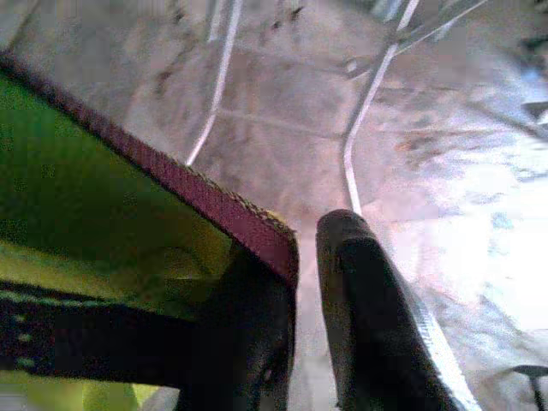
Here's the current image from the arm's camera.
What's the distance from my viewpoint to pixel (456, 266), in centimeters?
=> About 95.8 cm
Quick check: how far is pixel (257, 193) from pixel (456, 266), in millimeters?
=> About 591 mm
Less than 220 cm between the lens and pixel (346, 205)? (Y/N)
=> Y
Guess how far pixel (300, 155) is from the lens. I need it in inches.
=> About 36.3 in
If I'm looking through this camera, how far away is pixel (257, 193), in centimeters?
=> About 84.9 cm
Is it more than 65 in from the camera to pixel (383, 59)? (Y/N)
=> N
